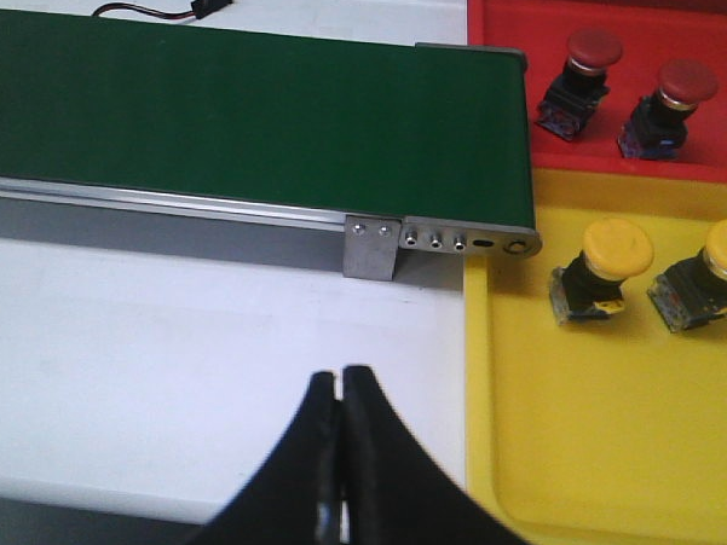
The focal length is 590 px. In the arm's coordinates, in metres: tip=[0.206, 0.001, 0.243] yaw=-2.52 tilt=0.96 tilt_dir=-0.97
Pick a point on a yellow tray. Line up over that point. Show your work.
Yellow tray: pixel (596, 418)
Where the gripper would land: below the image
Gap right in the image ≈ 0.150 m
Gap up in the image ≈ 0.077 m
Image right, in the arm's axes = (cos(yaw), sin(yaw)) = (cos(-2.52), sin(-2.52)) = (-0.813, -0.582)
Image up, in the arm's axes = (-sin(yaw), cos(yaw)) = (0.582, -0.813)
Move = gap right · image right + gap up · image up = 0.150 · (-0.813, -0.582) + 0.077 · (0.582, -0.813) = (-0.077, -0.150) m
New position = tip + move = (0.206, 0.001) + (-0.077, -0.150) = (0.129, -0.149) m
Length of the move = √((-0.077)² + (-0.150)²) = 0.169 m
Lined up to begin with (within 0.02 m)? 0.169 ≥ 0.02, so no
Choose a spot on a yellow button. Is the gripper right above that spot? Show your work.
Yellow button: pixel (618, 248)
Where the gripper would land: below the image
Gap right in the image ≈ 0.151 m
Gap up in the image ≈ 0.144 m
Image right, in the arm's axes = (cos(yaw), sin(yaw)) = (cos(-2.52), sin(-2.52)) = (-0.813, -0.582)
Image up, in the arm's axes = (-sin(yaw), cos(yaw)) = (0.582, -0.813)
Move = gap right · image right + gap up · image up = 0.151 · (-0.813, -0.582) + 0.144 · (0.582, -0.813) = (-0.039, -0.205) m
New position = tip + move = (0.206, 0.001) + (-0.039, -0.205) = (0.167, -0.204) m
Length of the move = √((-0.039)² + (-0.205)²) = 0.209 m
Lined up (within 0.02 m)? 0.209 ≥ 0.02, so no
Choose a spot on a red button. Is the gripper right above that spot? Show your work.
Red button: pixel (596, 48)
Where the gripper would land: below the image
Gap right in the image ≈ 0.179 m
Gap up in the image ≈ 0.306 m
Image right, in the arm's axes = (cos(yaw), sin(yaw)) = (cos(-2.52), sin(-2.52)) = (-0.813, -0.582)
Image up, in the arm's axes = (-sin(yaw), cos(yaw)) = (0.582, -0.813)
Move = gap right · image right + gap up · image up = 0.179 · (-0.813, -0.582) + 0.306 · (0.582, -0.813) = (0.033, -0.353) m
New position = tip + move = (0.206, 0.001) + (0.033, -0.353) = (0.239, -0.352) m
Length of the move = √(0.033² + (-0.353)²) = 0.355 m
Lined up (within 0.02 m)? 0.355 ≥ 0.02, so no
